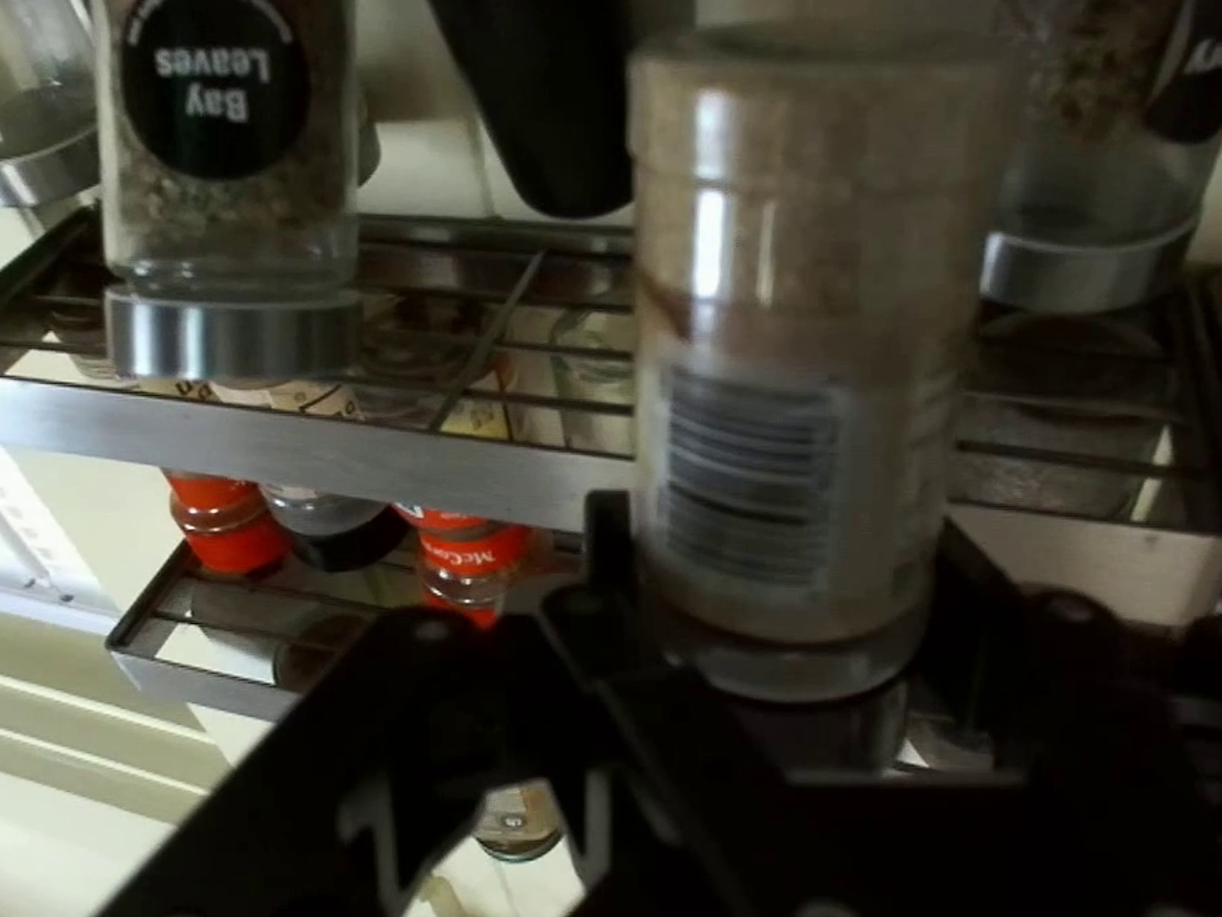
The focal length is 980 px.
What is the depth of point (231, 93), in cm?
15.6
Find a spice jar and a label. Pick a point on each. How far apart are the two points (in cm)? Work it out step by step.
Spice jar: at (1135, 26), depth ≈ 14.1 cm
Label: at (215, 62), depth ≈ 15.5 cm
Gap in the image plane ≈ 13.6 cm
Depth gap = 15.5 − 14.1 = 1.4 cm
Distance = √(gap in the image plane² + depth gap²) = √(13.6² + 1.4²) = 13.7 cm
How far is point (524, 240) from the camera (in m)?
0.270
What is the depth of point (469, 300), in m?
0.262
